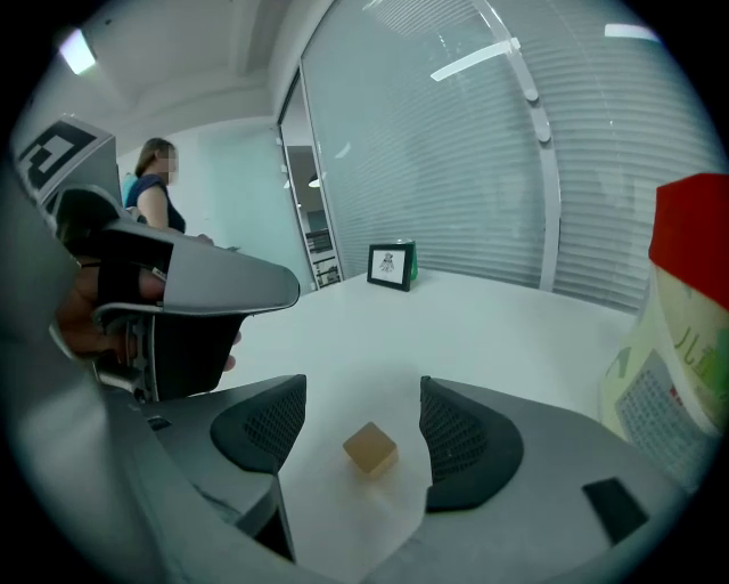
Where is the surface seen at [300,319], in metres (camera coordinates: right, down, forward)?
(-0.142, 0.064, 0.364)

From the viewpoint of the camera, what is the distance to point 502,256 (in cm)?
36.2

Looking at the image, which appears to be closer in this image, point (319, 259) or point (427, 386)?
point (427, 386)

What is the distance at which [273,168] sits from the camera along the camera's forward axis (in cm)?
142.1

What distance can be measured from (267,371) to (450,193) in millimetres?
584

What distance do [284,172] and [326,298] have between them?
1776mm

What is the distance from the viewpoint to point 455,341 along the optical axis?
21.9 centimetres

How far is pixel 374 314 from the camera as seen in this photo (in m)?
0.333

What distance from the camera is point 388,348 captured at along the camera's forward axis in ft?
0.778

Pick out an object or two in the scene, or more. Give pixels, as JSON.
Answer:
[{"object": "block", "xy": [371, 446]}]

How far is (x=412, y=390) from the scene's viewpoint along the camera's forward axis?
16.7cm

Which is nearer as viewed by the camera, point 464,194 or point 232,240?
point 464,194

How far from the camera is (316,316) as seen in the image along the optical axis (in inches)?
14.47

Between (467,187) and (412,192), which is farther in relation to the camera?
(412,192)

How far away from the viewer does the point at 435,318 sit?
0.911 ft

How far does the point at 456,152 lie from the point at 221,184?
1.871 m

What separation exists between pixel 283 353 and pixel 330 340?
0.281 ft

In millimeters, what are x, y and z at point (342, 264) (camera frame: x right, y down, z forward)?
(-144, -177, 1105)
